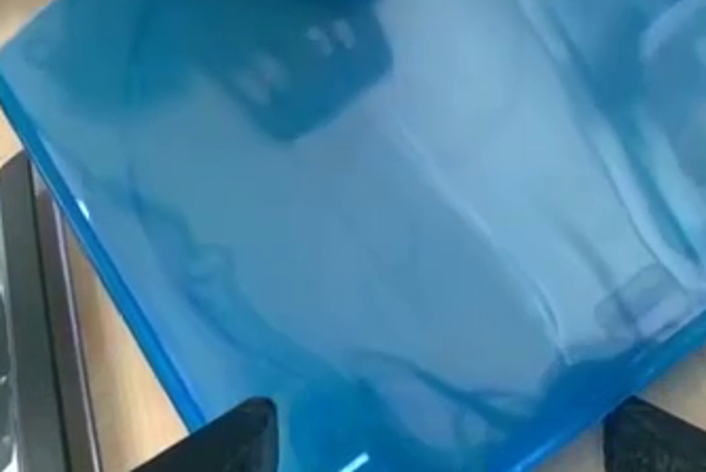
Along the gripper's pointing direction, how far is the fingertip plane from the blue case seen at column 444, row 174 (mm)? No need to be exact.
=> 37 millimeters more.
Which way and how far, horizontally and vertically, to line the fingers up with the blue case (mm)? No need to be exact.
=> You'd go 0 millimeters left and 35 millimeters up.
